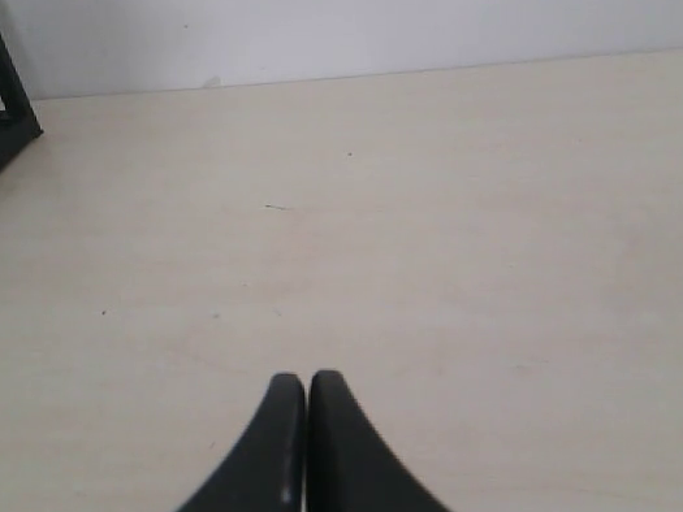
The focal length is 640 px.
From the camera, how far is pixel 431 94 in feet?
2.010

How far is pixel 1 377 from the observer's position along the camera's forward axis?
371 mm

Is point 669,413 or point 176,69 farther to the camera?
point 176,69

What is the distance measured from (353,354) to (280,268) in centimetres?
9.5

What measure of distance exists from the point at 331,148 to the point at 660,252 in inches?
10.49

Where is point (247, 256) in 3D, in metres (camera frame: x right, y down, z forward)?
(-0.064, 0.000, 0.438)

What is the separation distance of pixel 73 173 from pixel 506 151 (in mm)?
375

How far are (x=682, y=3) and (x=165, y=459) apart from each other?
1.993ft

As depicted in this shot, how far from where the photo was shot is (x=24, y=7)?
635 mm

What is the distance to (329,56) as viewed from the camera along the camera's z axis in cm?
65.8

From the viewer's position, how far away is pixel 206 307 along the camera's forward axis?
1.314 feet

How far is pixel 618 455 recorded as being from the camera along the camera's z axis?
29.3 cm

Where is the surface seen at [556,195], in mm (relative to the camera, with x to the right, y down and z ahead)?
(150, -42, 458)

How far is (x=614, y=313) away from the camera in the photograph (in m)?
0.361

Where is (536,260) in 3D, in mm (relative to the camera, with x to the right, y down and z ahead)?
(120, 3, 404)

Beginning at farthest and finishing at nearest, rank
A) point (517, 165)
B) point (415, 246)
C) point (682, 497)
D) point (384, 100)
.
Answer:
point (384, 100) > point (517, 165) > point (415, 246) > point (682, 497)

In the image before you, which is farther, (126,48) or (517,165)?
(126,48)

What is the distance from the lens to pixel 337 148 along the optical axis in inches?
21.58

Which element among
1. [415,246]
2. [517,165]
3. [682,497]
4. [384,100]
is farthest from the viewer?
[384,100]

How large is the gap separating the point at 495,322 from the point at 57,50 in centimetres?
54.9

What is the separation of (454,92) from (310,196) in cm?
20.7

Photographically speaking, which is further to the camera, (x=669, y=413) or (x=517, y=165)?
(x=517, y=165)

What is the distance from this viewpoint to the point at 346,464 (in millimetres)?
82
